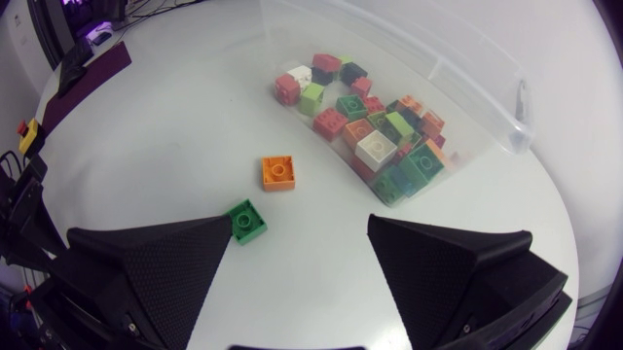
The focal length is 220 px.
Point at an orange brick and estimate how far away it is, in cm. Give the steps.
Pixel: (277, 172)
Endpoints: (276, 155), (279, 189)
Span in pixels = sqrt((279 - 276)**2 + (189 - 155)**2) = 34 px
True span ~ 3.7 cm
Depth = focal length * true span / span in pixels = 220 * 3.7 / 34 = 23.9 cm
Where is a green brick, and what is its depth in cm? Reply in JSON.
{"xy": [246, 223], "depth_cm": 20.5}
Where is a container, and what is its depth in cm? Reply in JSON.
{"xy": [458, 59], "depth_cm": 19.7}
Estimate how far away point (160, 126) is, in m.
0.27
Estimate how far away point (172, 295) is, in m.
0.05
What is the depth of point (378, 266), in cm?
20.0
